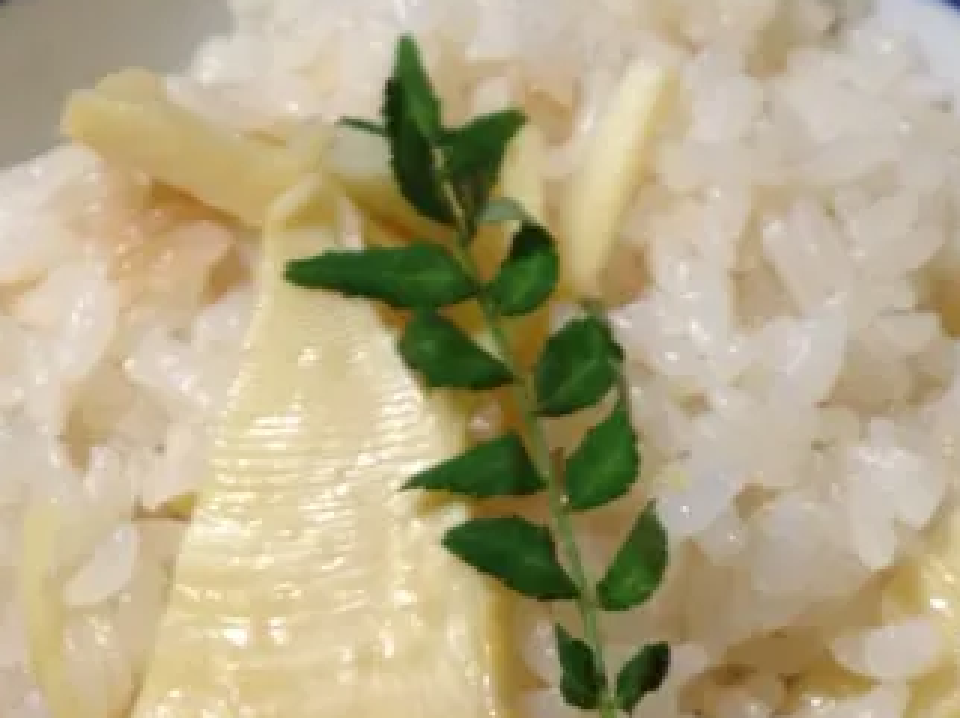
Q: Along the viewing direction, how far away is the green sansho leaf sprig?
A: Maybe 21.8 cm.
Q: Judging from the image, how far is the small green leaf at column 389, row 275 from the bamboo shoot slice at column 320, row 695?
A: Around 3.0 cm.
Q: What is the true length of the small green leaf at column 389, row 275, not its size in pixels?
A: It comes to about 1.3 cm.
